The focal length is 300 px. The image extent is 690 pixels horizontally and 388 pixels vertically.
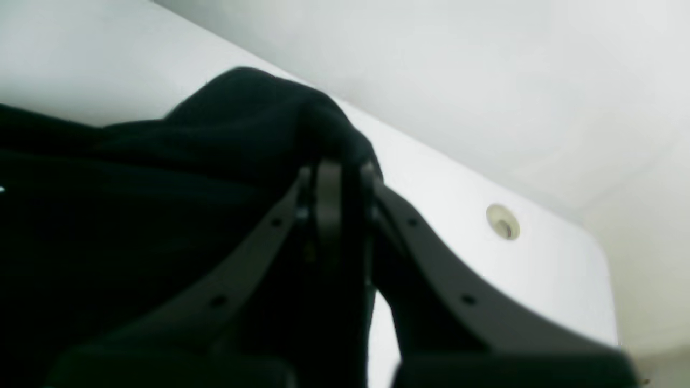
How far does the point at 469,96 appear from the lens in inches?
20.45

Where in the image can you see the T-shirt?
(134, 215)

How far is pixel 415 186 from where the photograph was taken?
0.517 metres

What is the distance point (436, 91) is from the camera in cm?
53.0

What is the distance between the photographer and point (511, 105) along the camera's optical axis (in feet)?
1.673

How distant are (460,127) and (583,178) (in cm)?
25.5

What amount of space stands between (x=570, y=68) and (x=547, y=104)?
62mm

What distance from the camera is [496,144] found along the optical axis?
1.853 feet

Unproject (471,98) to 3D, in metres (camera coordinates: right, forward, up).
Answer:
(0.223, 0.521, 0.170)

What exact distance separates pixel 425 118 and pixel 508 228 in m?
0.257

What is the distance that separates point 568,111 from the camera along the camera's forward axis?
0.489m

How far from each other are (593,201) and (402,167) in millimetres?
400

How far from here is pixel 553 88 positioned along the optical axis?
47.2 centimetres

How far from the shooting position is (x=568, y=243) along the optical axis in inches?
22.81

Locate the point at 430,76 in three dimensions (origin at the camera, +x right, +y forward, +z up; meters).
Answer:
(0.149, 0.516, 0.207)
